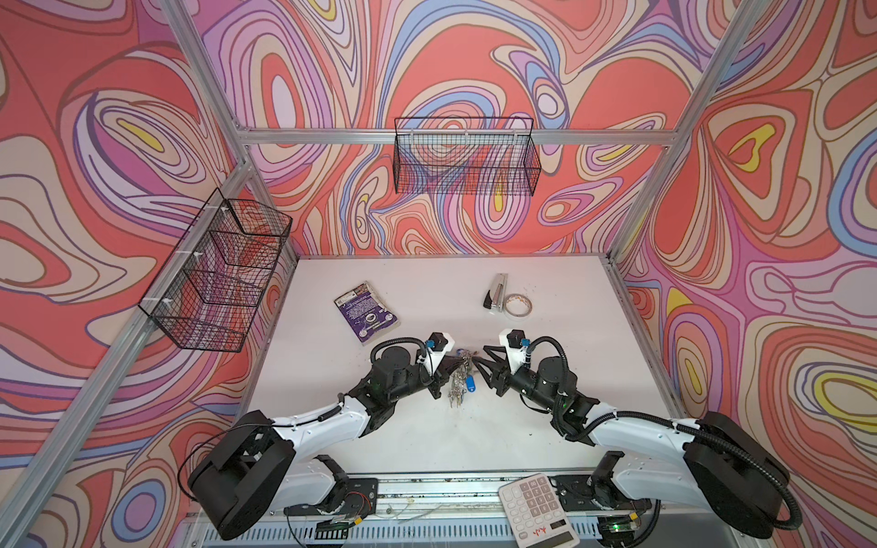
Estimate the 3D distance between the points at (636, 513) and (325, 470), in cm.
66.2
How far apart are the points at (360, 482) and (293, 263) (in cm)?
81.2
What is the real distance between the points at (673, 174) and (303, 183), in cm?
111.6
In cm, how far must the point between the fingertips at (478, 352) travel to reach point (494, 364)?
7.7
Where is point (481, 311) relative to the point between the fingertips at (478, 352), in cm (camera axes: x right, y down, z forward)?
4.0, -7.7, 29.2
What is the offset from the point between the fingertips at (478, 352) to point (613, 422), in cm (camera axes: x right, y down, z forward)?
20.5, 7.8, -22.5
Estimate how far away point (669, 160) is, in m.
0.975
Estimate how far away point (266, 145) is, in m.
0.947
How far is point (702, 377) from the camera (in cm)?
86.0
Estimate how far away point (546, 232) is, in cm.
122.5
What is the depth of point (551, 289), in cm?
115.3
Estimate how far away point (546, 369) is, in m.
0.639
